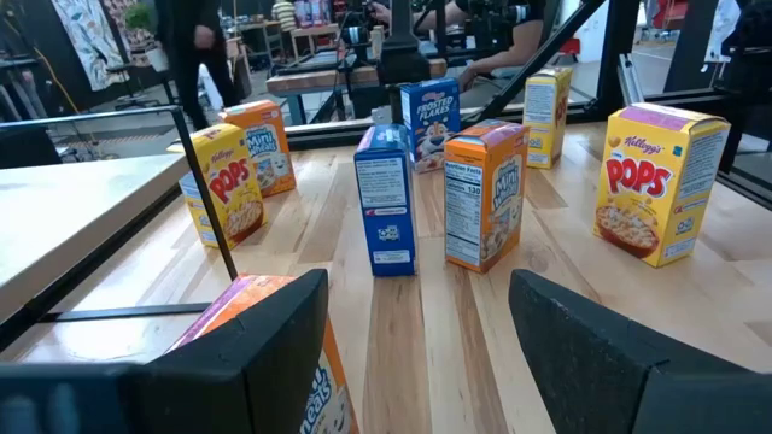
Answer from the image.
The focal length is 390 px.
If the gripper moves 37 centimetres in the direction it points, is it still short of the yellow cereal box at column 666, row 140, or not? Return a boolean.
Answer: False
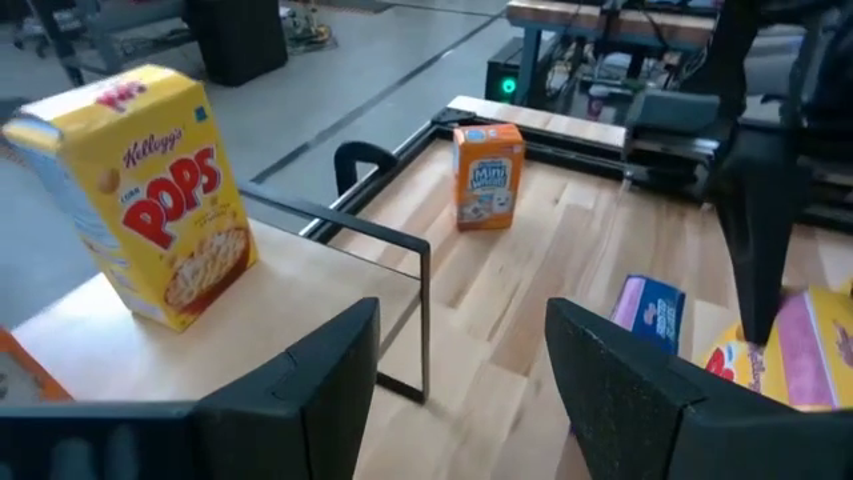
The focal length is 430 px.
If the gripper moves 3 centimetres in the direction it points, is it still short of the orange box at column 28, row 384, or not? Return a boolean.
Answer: True
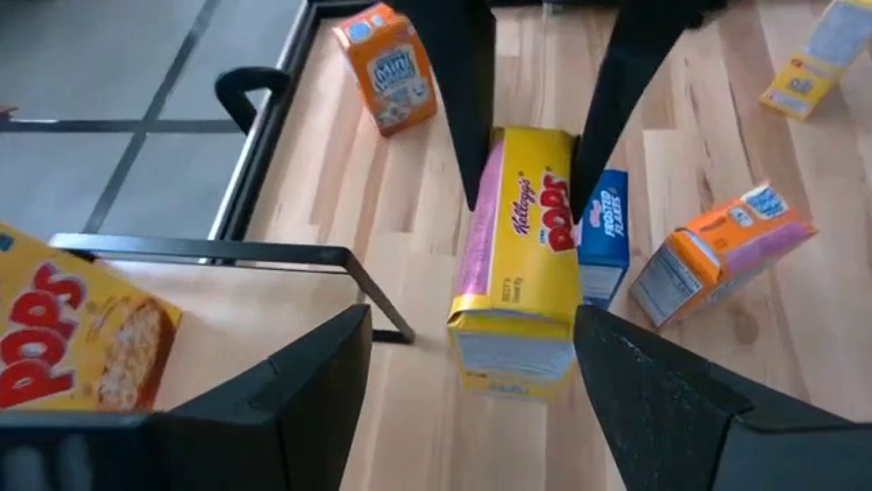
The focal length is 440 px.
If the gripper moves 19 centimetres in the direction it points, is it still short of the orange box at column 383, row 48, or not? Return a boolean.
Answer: True
